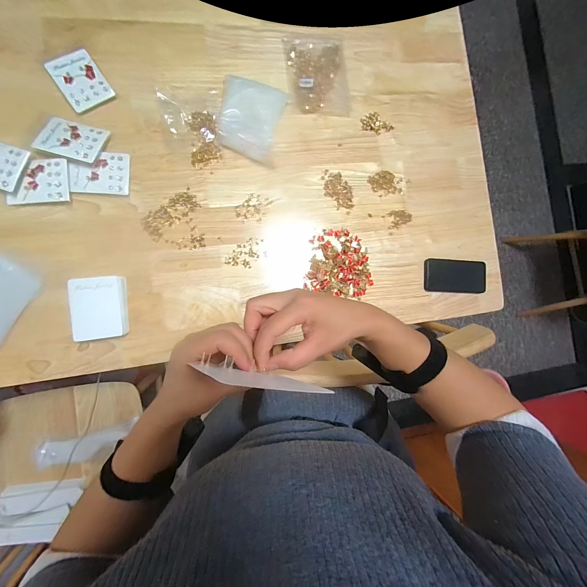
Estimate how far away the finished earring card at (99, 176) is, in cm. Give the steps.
Edge pixels: (68, 174), (130, 174)
Real size across the view ≈ 11.6 cm
Size in the image = 130 - 68 = 62 px
Focal length ≈ 270 px
Depth = focal length * real size / size in the image = 270 * 11.6 / 62 = 50.5 cm
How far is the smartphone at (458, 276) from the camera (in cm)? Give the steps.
Edge pixels: (423, 275), (486, 277)
Real size across the view ≈ 14.5 cm
Size in the image = sqrt((486 - 423)^2 + (277 - 275)^2) = 63 px
Depth = focal length * real size / size in the image = 270 * 14.5 / 63 = 62.1 cm
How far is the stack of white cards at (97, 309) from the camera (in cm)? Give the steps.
Edge pixels: (97, 277), (97, 340)
Real size across the view ≈ 11.4 cm
Size in the image = 340 - 277 = 63 px
Depth = focal length * real size / size in the image = 270 * 11.4 / 63 = 48.9 cm
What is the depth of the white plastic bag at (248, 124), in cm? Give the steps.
Edge pixels: (259, 82), (239, 154)
Real size across the view ≈ 15.2 cm
Size in the image = sqrt((259 - 239)^2 + (154 - 82)^2) = 75 px
Depth = focal length * real size / size in the image = 270 * 15.2 / 75 = 54.7 cm
